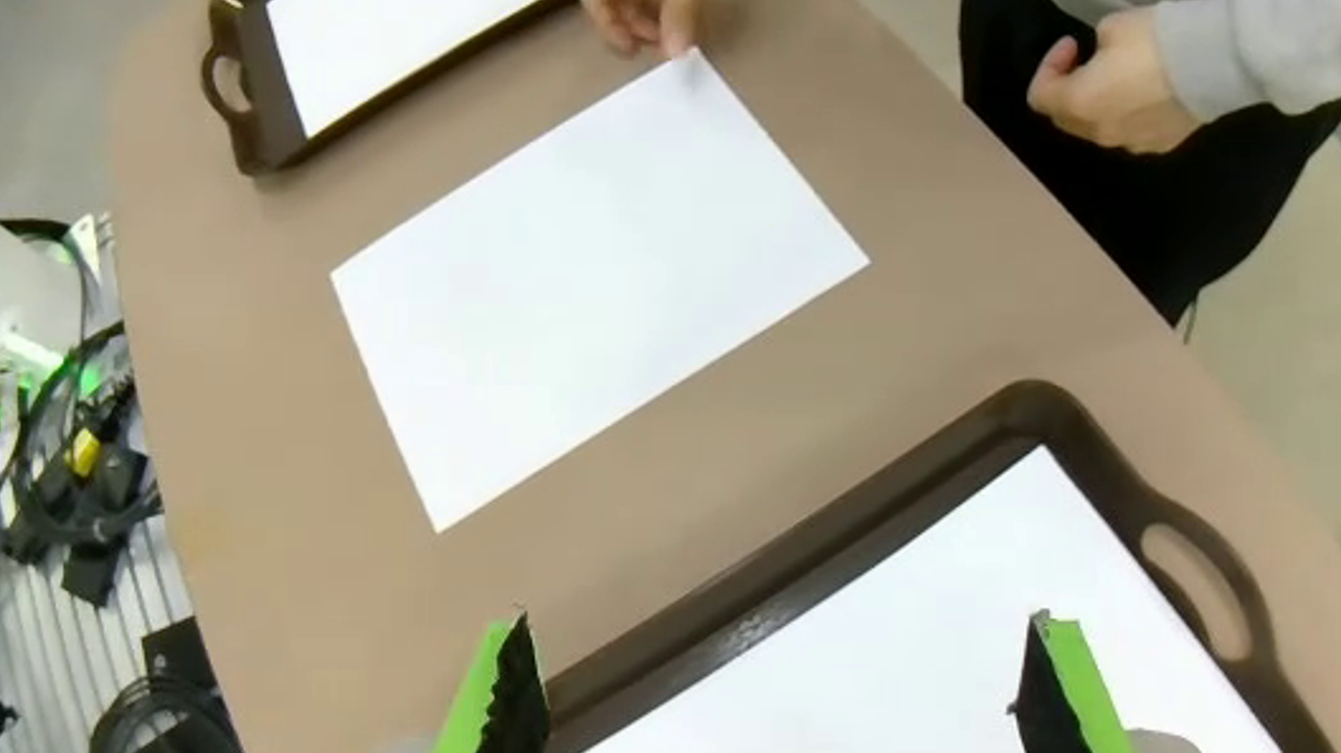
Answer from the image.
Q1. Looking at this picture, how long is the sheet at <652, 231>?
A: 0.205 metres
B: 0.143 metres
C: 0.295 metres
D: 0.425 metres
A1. C: 0.295 metres

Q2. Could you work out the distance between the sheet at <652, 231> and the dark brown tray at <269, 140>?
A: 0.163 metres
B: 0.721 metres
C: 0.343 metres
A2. C: 0.343 metres

